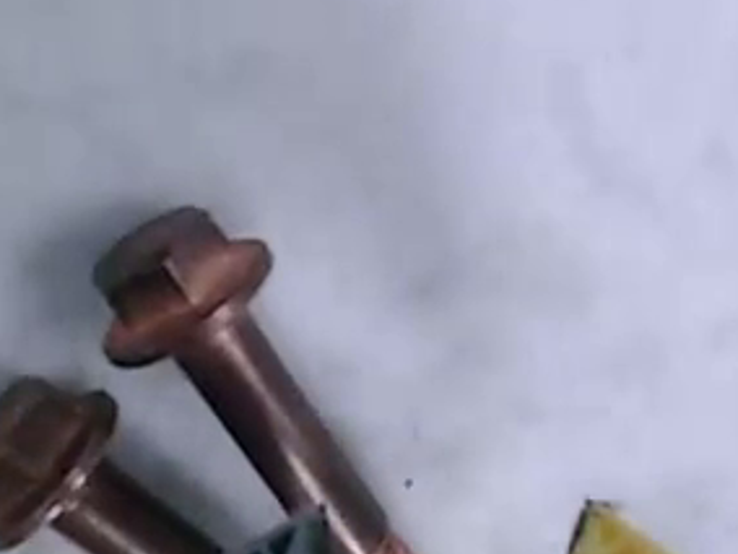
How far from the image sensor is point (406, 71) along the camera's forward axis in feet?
0.471

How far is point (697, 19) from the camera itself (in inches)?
5.84

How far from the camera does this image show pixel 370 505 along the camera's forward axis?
15.2 cm

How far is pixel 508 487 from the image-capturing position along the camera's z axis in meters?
0.160

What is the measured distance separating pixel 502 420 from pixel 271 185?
45mm

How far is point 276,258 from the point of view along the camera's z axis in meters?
0.146

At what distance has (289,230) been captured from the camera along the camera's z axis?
0.146 meters

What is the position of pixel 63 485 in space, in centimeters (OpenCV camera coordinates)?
(-3.5, 2.4, 13.4)

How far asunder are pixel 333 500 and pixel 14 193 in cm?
5.4

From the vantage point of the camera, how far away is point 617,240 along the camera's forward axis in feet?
0.504

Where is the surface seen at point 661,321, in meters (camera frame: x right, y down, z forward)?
(0.040, 0.006, 0.158)

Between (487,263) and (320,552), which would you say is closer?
(320,552)

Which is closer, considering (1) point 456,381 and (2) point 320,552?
(2) point 320,552

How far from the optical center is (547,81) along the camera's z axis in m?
0.147

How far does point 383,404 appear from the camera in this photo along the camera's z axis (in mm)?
154

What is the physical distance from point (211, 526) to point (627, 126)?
7.5 cm

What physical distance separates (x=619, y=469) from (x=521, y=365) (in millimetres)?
22

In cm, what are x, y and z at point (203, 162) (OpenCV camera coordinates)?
(-2.0, -1.4, 14.2)

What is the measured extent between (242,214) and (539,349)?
0.043 metres

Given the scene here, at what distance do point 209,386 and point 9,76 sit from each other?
4.2 centimetres
